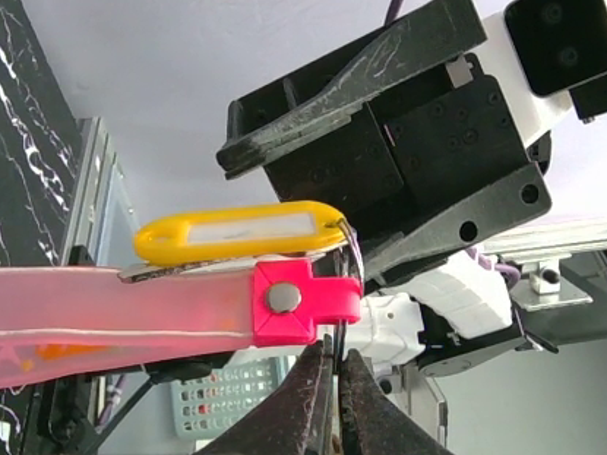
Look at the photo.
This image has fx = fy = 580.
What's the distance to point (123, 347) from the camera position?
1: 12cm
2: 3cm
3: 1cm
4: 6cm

1: 12cm

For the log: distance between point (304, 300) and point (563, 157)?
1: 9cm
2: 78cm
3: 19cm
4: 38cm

2: 78cm

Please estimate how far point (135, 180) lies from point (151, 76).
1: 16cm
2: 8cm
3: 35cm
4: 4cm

1: 16cm

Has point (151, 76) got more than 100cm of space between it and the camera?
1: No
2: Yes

1: No

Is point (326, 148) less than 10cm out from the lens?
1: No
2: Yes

1: No

